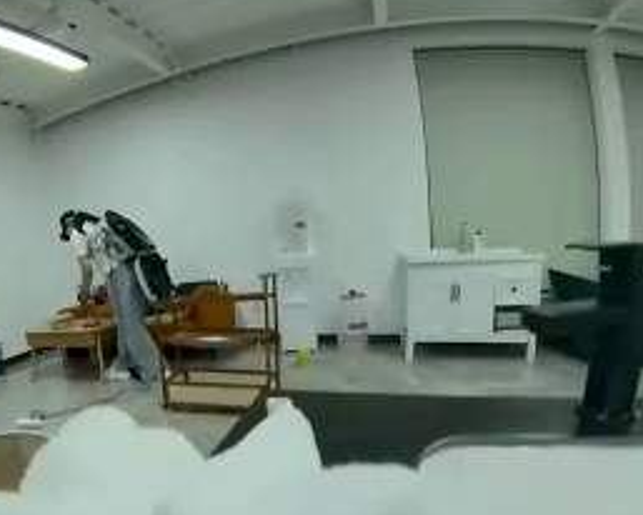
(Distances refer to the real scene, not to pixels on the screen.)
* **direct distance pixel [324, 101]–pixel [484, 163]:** 1.45 meters.
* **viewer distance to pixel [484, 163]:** 3.39 meters.
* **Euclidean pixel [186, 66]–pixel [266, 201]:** 1.48 meters.
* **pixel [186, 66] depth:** 3.35 meters.
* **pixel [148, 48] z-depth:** 3.00 meters.
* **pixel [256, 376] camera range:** 2.29 meters.
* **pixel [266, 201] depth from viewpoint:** 3.51 meters.
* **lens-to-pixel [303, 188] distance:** 3.46 meters.
